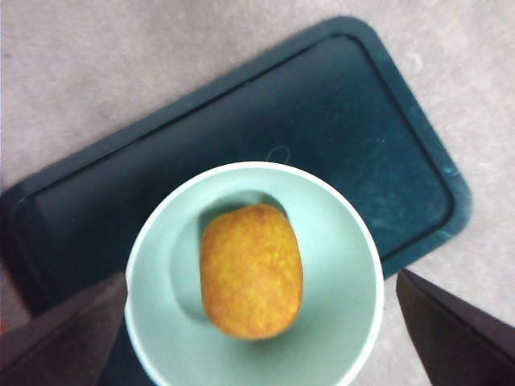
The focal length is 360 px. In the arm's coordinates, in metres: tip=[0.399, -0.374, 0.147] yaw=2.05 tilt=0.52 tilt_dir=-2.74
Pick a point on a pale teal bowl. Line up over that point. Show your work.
Pale teal bowl: at (348, 264)
Spot straight below the gripper: (260, 271)
Offset right in the image ≈ 0.047 m
Offset up in the image ≈ 0.003 m
Image right, in the arm's axes = (cos(yaw), sin(yaw)) = (cos(2.05), sin(2.05)) = (-0.461, 0.887)
Image up, in the arm's axes = (-sin(yaw), cos(yaw)) = (-0.887, -0.461)
Move = offset right * image right + offset up * image up = 0.047 * (-0.461, 0.887) + 0.003 * (-0.887, -0.461) = (-0.024, 0.040) m
New position = tip + move = (0.399, -0.374) + (-0.024, 0.040) = (0.375, -0.334) m
Length of the move = sqrt((-0.024)^2 + 0.040^2) = 0.047 m
Already lined up (within 0.02 m)? 0.047 >= 0.02, so no
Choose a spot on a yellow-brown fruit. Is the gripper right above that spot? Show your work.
Yellow-brown fruit: at (250, 269)
Spot straight below the gripper: (260, 271)
Offset right in the image ≈ -0.005 m
Offset up in the image ≈ 0.001 m
Image right, in the arm's axes = (cos(yaw), sin(yaw)) = (cos(2.05), sin(2.05)) = (-0.461, 0.887)
Image up, in the arm's axes = (-sin(yaw), cos(yaw)) = (-0.887, -0.461)
Move = offset right * image right + offset up * image up = -0.005 * (-0.461, 0.887) + 0.001 * (-0.887, -0.461) = (0.001, -0.005) m
New position = tip + move = (0.399, -0.374) + (0.001, -0.005) = (0.400, -0.379) m
Length of the move = sqrt(0.001^2 + (-0.005)^2) = 0.005 m
Lined up (within 0.02 m)? 0.005 < 0.02, so yes
